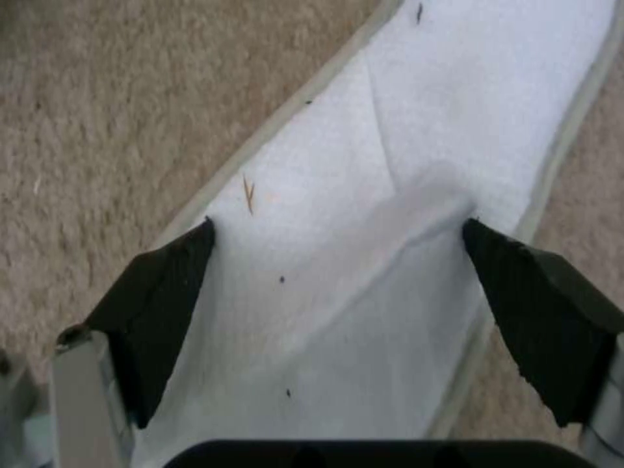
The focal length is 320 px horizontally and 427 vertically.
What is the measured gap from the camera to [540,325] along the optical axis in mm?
87

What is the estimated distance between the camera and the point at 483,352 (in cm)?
12.8

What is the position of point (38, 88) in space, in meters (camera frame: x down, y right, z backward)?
(-0.043, -0.111, -0.127)

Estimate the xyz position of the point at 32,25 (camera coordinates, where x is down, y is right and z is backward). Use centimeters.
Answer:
(-6.4, -11.7, -13.1)

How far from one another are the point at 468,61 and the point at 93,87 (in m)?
0.157

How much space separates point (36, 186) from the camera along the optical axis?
0.121 m

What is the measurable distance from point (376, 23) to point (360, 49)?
1.2 centimetres

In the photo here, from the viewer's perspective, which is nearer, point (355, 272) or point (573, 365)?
point (573, 365)

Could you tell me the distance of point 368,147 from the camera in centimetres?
13.1

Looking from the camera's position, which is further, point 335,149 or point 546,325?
point 335,149

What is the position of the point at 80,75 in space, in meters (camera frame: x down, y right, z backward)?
(-0.048, -0.095, -0.128)

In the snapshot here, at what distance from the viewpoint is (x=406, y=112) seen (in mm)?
133

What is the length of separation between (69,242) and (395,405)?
133mm

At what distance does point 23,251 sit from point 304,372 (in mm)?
112

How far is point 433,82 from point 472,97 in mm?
17

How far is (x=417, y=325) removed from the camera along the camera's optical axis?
0.127m

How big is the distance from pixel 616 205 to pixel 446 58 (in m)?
0.081

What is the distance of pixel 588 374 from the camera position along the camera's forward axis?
0.242 feet

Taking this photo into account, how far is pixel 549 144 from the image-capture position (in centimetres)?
13.0

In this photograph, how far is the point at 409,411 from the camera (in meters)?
0.121
